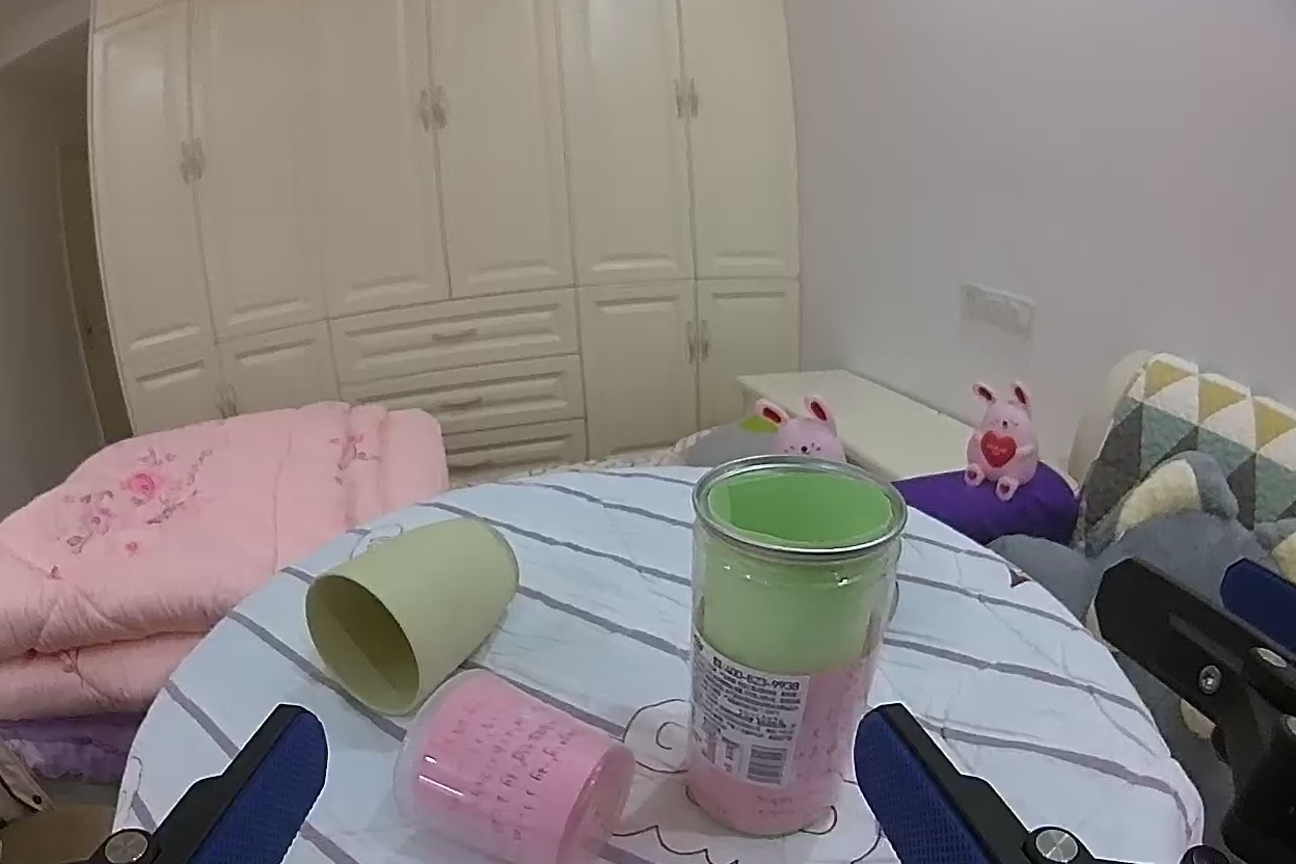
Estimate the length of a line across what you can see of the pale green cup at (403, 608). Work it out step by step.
True size: about 12.1 cm
Endpoints: (331, 677), (492, 525)
Size in pixels = sqrt((492 - 331)^2 + (677 - 525)^2) = 221 px
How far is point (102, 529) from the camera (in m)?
0.836
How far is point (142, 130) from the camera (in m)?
1.380
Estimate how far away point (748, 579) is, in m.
0.177
